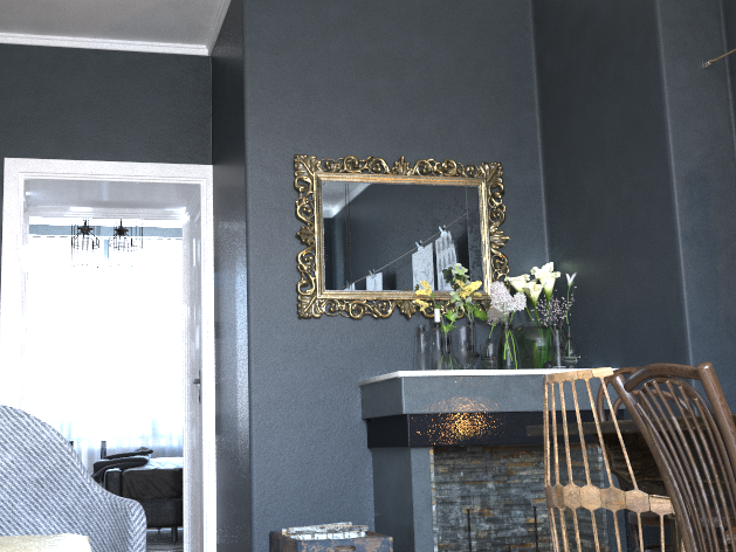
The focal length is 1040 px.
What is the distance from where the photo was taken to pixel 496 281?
4.62 m

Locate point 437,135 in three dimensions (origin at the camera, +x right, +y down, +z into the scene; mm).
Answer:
(336, -689, 5075)

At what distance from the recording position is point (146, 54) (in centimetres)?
590

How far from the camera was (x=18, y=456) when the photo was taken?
2.46 m

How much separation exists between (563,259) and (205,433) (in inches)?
84.3

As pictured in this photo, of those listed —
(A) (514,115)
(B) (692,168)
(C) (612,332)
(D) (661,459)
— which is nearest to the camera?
(D) (661,459)

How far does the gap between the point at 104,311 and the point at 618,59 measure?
7164 mm

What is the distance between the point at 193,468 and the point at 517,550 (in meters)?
2.45

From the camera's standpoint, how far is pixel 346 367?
4754mm

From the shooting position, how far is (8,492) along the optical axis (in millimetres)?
2435

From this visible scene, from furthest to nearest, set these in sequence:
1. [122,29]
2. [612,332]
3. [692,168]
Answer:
1. [122,29]
2. [612,332]
3. [692,168]

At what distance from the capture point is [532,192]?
5166mm

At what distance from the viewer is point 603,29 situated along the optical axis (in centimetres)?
464

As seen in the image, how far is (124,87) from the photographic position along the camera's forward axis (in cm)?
584

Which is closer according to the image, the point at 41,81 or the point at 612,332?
the point at 612,332

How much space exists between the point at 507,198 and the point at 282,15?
1.41 metres

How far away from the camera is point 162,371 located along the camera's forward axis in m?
10.1

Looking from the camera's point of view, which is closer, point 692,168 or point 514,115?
point 692,168

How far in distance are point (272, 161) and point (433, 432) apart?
149 cm

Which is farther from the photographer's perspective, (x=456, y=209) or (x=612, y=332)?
(x=456, y=209)

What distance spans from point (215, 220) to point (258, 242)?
1.04 meters

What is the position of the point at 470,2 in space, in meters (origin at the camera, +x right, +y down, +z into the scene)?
(0.52, -1.38, 5.25)

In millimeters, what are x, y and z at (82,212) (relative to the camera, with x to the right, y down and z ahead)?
(-1827, -408, 6558)
